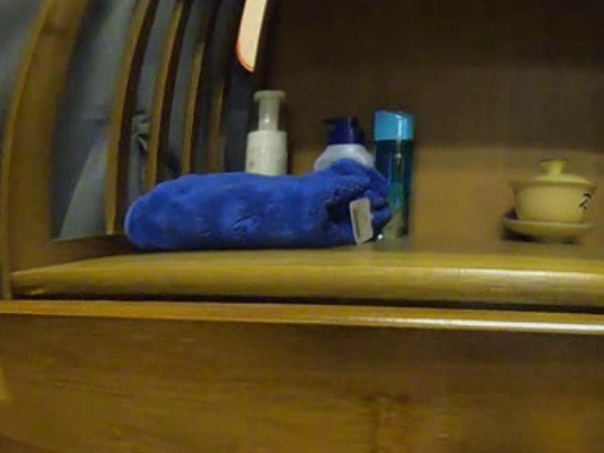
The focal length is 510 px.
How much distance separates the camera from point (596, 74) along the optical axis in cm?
48.9

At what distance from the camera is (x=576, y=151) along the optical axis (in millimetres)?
494

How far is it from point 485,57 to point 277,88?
243 mm

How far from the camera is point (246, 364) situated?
16.9 centimetres

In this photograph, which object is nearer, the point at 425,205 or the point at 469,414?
the point at 469,414

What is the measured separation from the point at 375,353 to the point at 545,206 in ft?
1.068

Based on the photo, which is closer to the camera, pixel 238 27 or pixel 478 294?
pixel 478 294

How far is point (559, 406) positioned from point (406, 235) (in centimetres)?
37.2

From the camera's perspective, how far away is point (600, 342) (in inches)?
5.09

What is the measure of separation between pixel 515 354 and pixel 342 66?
527 mm

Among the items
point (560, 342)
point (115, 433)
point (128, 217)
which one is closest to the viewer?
point (560, 342)

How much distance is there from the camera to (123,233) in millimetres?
388

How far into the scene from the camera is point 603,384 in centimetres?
12.8

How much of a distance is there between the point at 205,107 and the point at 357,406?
0.427 m

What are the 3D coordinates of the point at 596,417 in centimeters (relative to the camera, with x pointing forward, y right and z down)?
(12.7, 8.8, 6.5)

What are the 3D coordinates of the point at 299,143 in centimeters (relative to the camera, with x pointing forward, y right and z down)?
(60.5, -0.7, -11.1)

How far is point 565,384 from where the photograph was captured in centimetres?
13.2

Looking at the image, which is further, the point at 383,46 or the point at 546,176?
the point at 383,46

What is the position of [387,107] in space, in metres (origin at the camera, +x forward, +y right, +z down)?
(0.572, 0.087, -0.156)

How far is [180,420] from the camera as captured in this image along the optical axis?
17.9 cm

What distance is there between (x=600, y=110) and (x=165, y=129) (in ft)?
1.426

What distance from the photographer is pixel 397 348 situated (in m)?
0.152

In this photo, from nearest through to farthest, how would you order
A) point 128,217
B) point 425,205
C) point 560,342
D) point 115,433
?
point 560,342 < point 115,433 < point 128,217 < point 425,205
